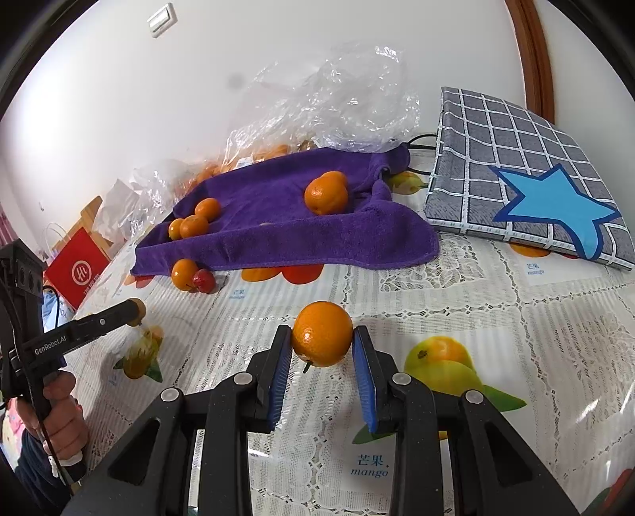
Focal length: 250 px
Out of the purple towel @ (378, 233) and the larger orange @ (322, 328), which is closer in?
The larger orange.
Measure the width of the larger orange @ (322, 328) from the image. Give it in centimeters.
3 centimeters.
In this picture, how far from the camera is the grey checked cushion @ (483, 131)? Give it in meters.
0.24 meters.
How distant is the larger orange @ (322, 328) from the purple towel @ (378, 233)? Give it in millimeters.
91 millimeters.
